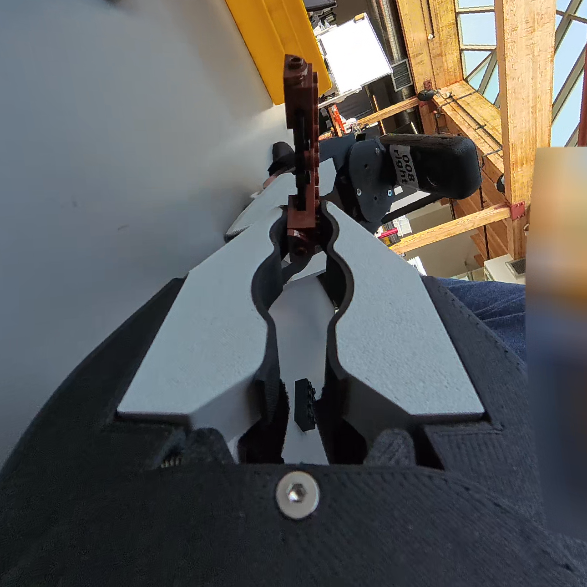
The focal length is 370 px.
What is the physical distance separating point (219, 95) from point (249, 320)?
31.5 cm

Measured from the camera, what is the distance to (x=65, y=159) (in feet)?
0.442

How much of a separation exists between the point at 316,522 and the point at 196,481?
0.058ft

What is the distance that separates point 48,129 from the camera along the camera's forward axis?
0.130m

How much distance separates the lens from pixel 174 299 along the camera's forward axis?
0.091 metres

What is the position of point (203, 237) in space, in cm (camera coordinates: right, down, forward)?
(-5.4, -3.7, 22.0)

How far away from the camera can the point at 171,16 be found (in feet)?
0.890

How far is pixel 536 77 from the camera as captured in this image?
151.86 inches

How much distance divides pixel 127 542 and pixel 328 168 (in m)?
0.260

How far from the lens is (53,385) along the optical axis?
0.112 meters

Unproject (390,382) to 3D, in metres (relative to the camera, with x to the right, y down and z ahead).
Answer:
(0.018, 0.016, 0.072)

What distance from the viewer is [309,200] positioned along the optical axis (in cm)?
12.8

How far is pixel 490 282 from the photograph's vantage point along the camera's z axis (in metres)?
0.520

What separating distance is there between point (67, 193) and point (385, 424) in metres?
0.131

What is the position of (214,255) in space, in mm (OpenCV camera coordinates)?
(-22, -12, 104)

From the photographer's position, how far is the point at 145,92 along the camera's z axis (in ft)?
0.659
